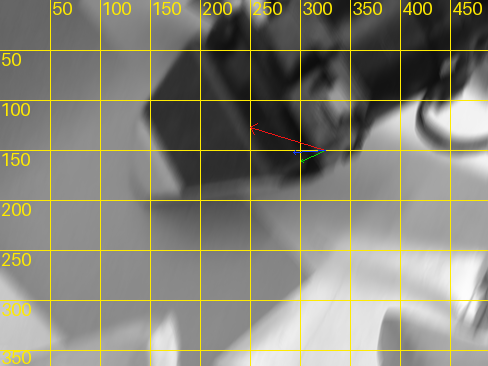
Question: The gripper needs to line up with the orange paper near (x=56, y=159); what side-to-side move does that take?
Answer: left 10.4 cm

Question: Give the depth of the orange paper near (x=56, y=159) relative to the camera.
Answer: 17.3 cm

